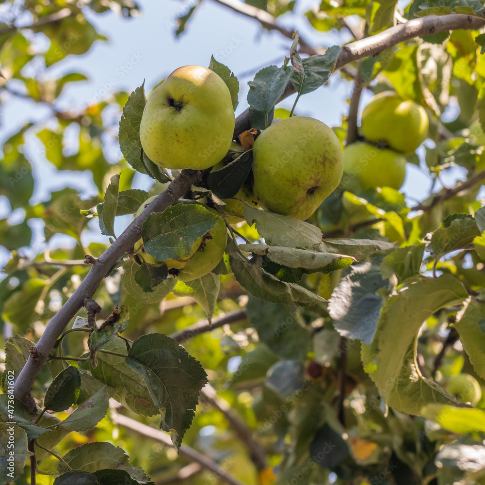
Please compare the tree branch at (95, 282) and the green leaf at (402, 343) and say which is nearer to the camera. Format: JSON
Answer: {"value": "tree branch"}
How far do you reckon point (355, 211) is from the green apple at (188, 120)? [millimetres] Format: JSON
Answer: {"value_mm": 302}
So which is further, point (318, 258) or point (404, 253)? Format: JSON
Answer: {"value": "point (404, 253)"}
which is deeper point (355, 211) or point (311, 144)
Format: JSON
Answer: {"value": "point (355, 211)"}
how far away is the green apple at (188, 120) from the camera in this shot
[millimetres] Format: JSON
Answer: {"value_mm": 456}
